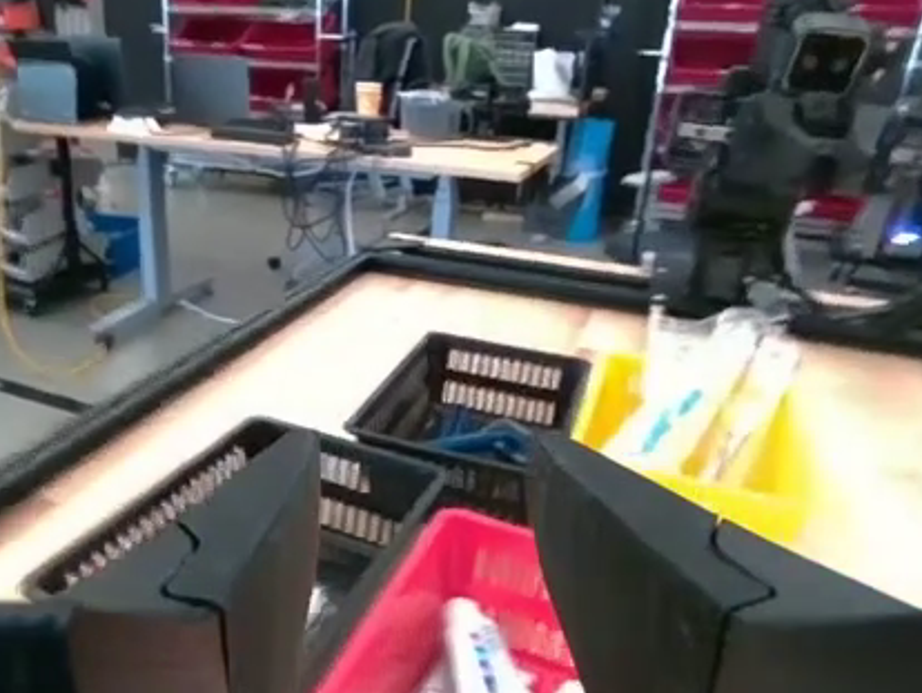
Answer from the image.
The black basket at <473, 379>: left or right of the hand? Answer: right
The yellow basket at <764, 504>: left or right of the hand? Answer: right
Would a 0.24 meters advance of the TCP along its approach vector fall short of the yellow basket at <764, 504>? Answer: no
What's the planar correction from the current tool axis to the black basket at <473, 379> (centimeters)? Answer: 6.5 right, 13.9 down
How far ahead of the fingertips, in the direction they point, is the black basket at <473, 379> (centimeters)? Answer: 36.8
